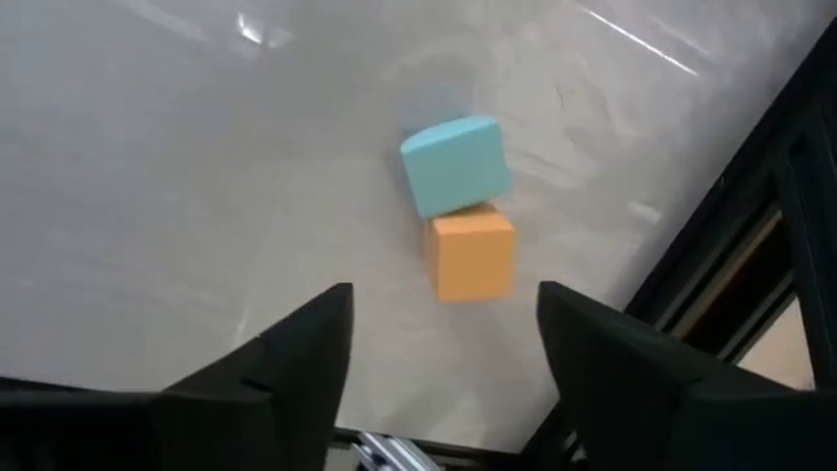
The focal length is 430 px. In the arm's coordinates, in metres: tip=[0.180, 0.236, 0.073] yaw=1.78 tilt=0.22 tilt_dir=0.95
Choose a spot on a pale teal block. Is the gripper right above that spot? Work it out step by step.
Pale teal block: at (455, 160)
Spot straight below the gripper: (419, 198)
Offset right in the picture ≈ 0.014 m
Offset up in the picture ≈ 0.014 m
Picture right, in the arm's axes = (cos(yaw), sin(yaw)) = (cos(1.78), sin(1.78)) = (-0.208, 0.978)
Picture up, in the arm's axes = (-sin(yaw), cos(yaw)) = (-0.978, -0.208)
Move = offset right · picture right + offset up · picture up = 0.014 · (-0.208, 0.978) + 0.014 · (-0.978, -0.208) = (-0.017, 0.011) m
Goal = tip + move = (0.180, 0.236) + (-0.017, 0.011) = (0.163, 0.247) m
Length of the move = √((-0.017)² + 0.011²) = 0.02025 m
Lined up (within 0.02 m)? 0.02025 ≥ 0.02, so no
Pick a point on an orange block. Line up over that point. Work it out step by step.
Orange block: at (472, 257)
Spot straight below the gripper: (419, 198)
Offset right in the picture ≈ 0.019 m
Offset up in the picture ≈ -0.020 m
Picture right, in the arm's axes = (cos(yaw), sin(yaw)) = (cos(1.78), sin(1.78)) = (-0.208, 0.978)
Picture up, in the arm's axes = (-sin(yaw), cos(yaw)) = (-0.978, -0.208)
Move = offset right · picture right + offset up · picture up = 0.019 · (-0.208, 0.978) + (-0.020) · (-0.978, -0.208) = (0.016, 0.023) m
Goal = tip + move = (0.180, 0.236) + (0.016, 0.023) = (0.196, 0.259) m
Length of the move = √(0.016² + 0.023²) = 0.028 m
Lined up to begin with (within 0.02 m)? 0.028 ≥ 0.02, so no
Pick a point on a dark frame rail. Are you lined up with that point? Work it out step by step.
Dark frame rail: at (733, 249)
Spot straight below the gripper: (419, 198)
Offset right in the picture ≈ 0.153 m
Offset up in the picture ≈ -0.037 m
Picture right, in the arm's axes = (cos(yaw), sin(yaw)) = (cos(1.78), sin(1.78)) = (-0.208, 0.978)
Picture up, in the arm's axes = (-sin(yaw), cos(yaw)) = (-0.978, -0.208)
Move = offset right · picture right + offset up · picture up = 0.153 · (-0.208, 0.978) + (-0.037) · (-0.978, -0.208) = (0.004, 0.157) m
Goal = tip + move = (0.180, 0.236) + (0.004, 0.157) = (0.184, 0.393) m
Length of the move = √(0.004² + 0.157²) = 0.157 m
Lined up (within 0.02 m)? 0.157 ≥ 0.02, so no
